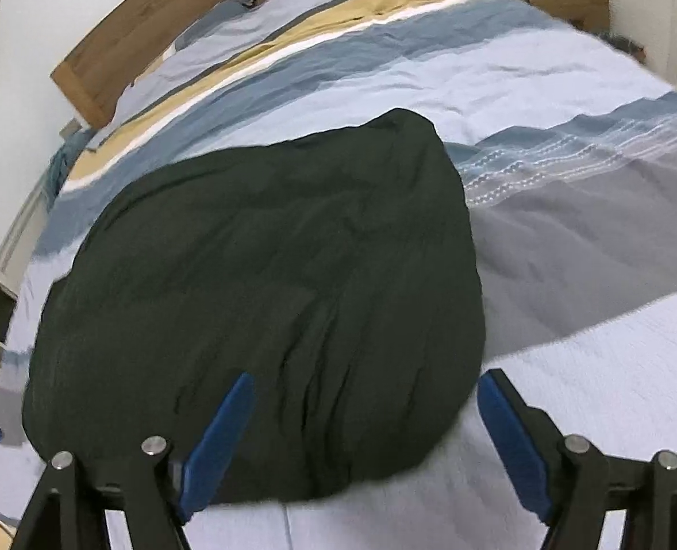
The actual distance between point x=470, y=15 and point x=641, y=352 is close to 759 millimetres.
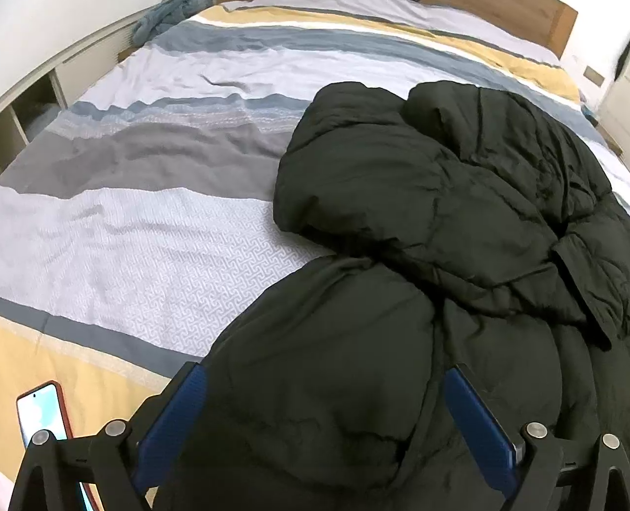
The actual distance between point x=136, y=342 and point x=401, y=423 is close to 214 millimetres.
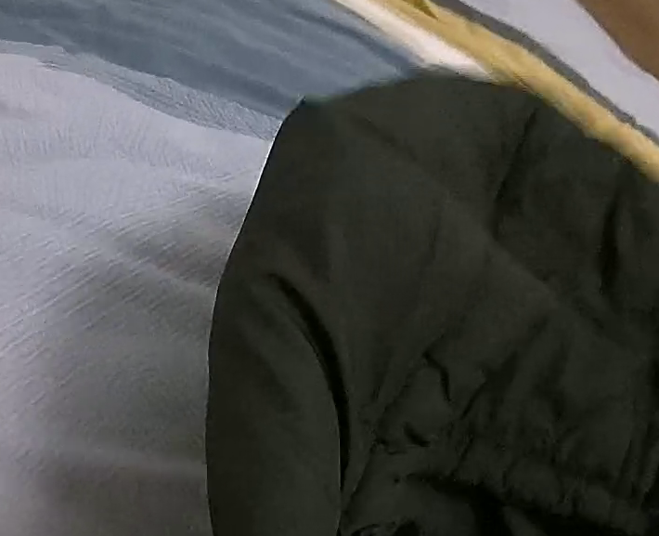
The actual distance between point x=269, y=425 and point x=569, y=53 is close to 913 millimetres.
